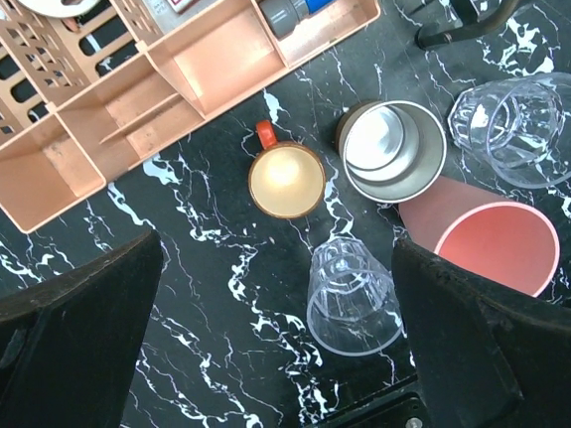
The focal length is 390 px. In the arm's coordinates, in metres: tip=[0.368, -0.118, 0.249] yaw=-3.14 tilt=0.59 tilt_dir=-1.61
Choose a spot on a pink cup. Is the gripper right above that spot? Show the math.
Pink cup: at (499, 238)
Going straight down, the gripper lands at: (272, 155)
Offset right in the image ≈ 0.186 m
Offset up in the image ≈ -0.065 m
Image right, in the arm's axes = (cos(yaw), sin(yaw)) = (cos(-3.14), sin(-3.14)) = (-1.000, -0.002)
Image up, in the arm's axes = (-sin(yaw), cos(yaw)) = (0.002, -1.000)
Move = offset right * image right + offset up * image up = 0.186 * (-1.000, -0.002) + (-0.065) * (0.002, -1.000) = (-0.186, 0.065) m
Target = tip + move = (0.368, -0.118) + (-0.186, 0.065) = (0.182, -0.053) m
Distance to move = sqrt((-0.186)^2 + 0.065^2) = 0.197 m
Lined up (within 0.02 m)? 0.197 >= 0.02, so no
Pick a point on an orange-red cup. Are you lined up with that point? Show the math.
Orange-red cup: at (287, 177)
Going straight down, the gripper lands at: (272, 155)
Offset right in the image ≈ 0.013 m
Offset up in the image ≈ -0.019 m
Image right, in the arm's axes = (cos(yaw), sin(yaw)) = (cos(-3.14), sin(-3.14)) = (-1.000, -0.002)
Image up, in the arm's axes = (-sin(yaw), cos(yaw)) = (0.002, -1.000)
Move = offset right * image right + offset up * image up = 0.013 * (-1.000, -0.002) + (-0.019) * (0.002, -1.000) = (-0.013, 0.019) m
Target = tip + move = (0.368, -0.118) + (-0.013, 0.019) = (0.355, -0.099) m
Distance to move = sqrt((-0.013)^2 + 0.019^2) = 0.023 m
Lined up (within 0.02 m)? 0.023 >= 0.02, so no
